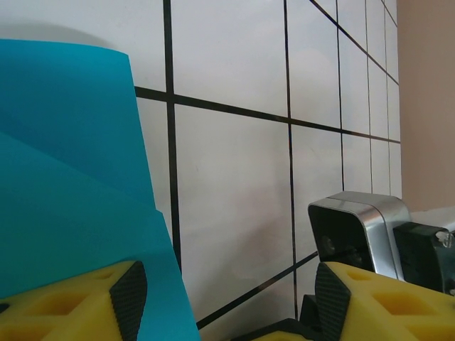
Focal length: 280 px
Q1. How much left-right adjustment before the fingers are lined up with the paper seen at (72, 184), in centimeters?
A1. Probably 4.4 centimeters left.

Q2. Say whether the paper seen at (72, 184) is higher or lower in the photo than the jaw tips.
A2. In the photo, the paper seen at (72, 184) appears higher than the jaw tips.

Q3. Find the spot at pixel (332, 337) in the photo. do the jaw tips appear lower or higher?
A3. The jaw tips are higher in the photo.

